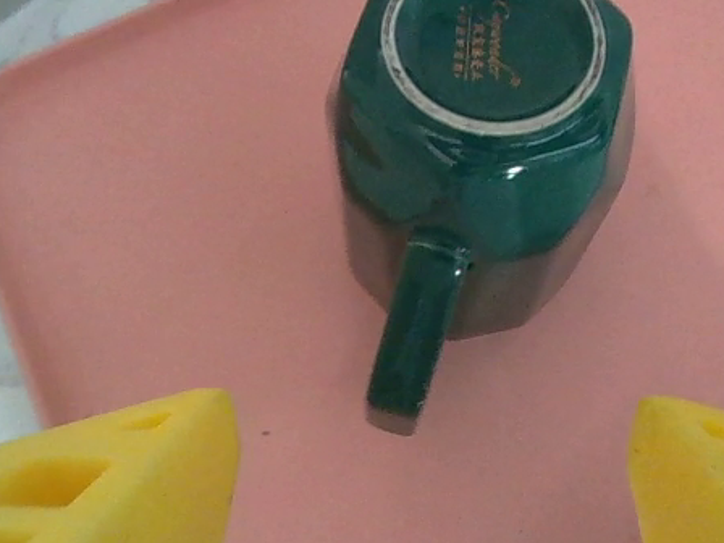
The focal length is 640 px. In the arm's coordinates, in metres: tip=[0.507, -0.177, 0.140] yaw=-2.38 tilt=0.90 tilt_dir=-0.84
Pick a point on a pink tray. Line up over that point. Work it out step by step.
Pink tray: at (159, 217)
Where the gripper would land: (425, 457)
Error right in the picture ~ -0.100 m
Error up in the picture ~ 0.083 m
Picture right, in the arm's axes = (cos(yaw), sin(yaw)) = (cos(-2.38), sin(-2.38)) = (-0.724, -0.690)
Picture up, in the arm's axes = (-sin(yaw), cos(yaw)) = (0.690, -0.724)
Move = error right * picture right + error up * picture up = -0.100 * (-0.724, -0.690) + 0.083 * (0.690, -0.724) = (0.130, 0.009) m
New position = tip + move = (0.507, -0.177) + (0.130, 0.009) = (0.637, -0.168) m
Length of the move = sqrt(0.130**2 + 0.009**2) = 0.130 m
Lined up before moving (within 0.02 m)? 0.130 >= 0.02, so no
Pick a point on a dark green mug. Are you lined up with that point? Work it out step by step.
Dark green mug: at (484, 120)
Where the gripper would land: (425, 457)
Error right in the picture ~ 0.009 m
Error up in the picture ~ 0.059 m
Picture right, in the arm's axes = (cos(yaw), sin(yaw)) = (cos(-2.38), sin(-2.38)) = (-0.724, -0.690)
Picture up, in the arm's axes = (-sin(yaw), cos(yaw)) = (0.690, -0.724)
Move = error right * picture right + error up * picture up = 0.009 * (-0.724, -0.690) + 0.059 * (0.690, -0.724) = (0.034, -0.049) m
New position = tip + move = (0.507, -0.177) + (0.034, -0.049) = (0.541, -0.226) m
Length of the move = sqrt(0.034**2 + (-0.049)**2) = 0.060 m
Lined up (within 0.02 m)? 0.060 >= 0.02, so no
